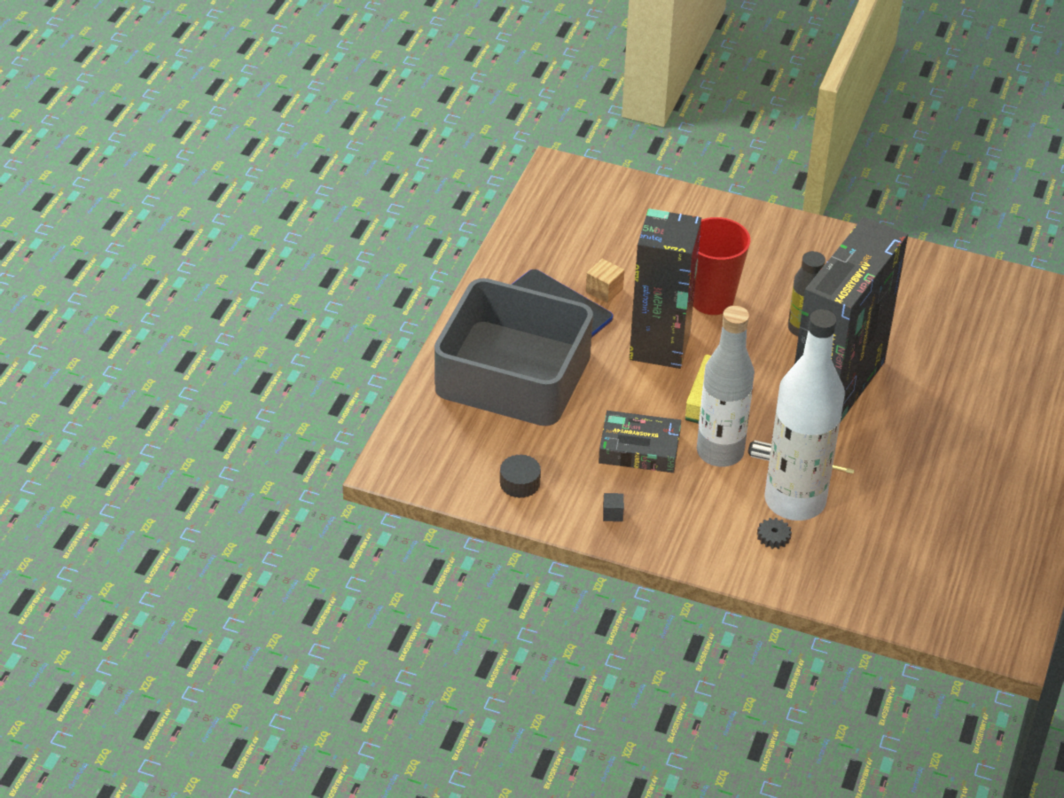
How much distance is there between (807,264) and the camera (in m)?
2.940

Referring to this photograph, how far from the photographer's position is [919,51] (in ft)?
16.403

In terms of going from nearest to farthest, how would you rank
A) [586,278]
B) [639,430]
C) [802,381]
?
[802,381] → [639,430] → [586,278]

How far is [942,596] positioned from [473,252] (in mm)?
1962

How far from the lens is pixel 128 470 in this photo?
13.360ft

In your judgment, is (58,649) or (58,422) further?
(58,422)

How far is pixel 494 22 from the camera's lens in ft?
16.539

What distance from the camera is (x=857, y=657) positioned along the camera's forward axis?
12.499 ft

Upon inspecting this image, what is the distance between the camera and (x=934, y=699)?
12.310ft

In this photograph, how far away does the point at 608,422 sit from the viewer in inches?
112.63

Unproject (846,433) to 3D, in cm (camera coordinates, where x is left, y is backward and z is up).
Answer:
(-39.7, -289.6, -4.3)

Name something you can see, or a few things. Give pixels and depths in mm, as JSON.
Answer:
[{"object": "cup", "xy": [719, 264], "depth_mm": 2966}, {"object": "bottle", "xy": [726, 394], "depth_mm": 2760}]

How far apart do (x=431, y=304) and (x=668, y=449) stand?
1.624 m

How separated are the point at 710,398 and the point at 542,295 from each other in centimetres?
30.0

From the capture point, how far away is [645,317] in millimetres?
2922

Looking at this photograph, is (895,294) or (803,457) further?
(895,294)

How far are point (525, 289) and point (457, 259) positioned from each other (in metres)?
1.538

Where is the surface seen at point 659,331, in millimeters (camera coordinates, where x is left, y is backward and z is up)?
(-163, -2932, 87)
